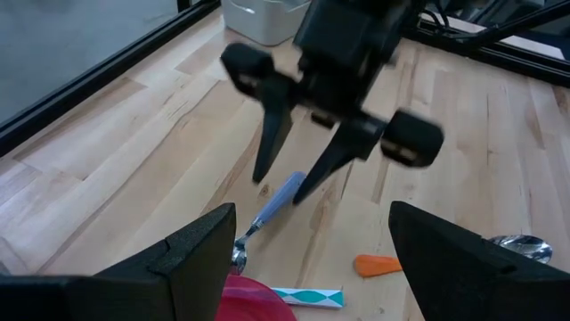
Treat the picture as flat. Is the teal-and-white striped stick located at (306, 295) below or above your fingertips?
below
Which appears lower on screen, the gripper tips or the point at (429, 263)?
the point at (429, 263)
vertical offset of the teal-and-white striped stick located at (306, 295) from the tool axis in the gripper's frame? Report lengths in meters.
down 0.14
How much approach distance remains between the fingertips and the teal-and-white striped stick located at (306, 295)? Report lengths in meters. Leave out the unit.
0.10
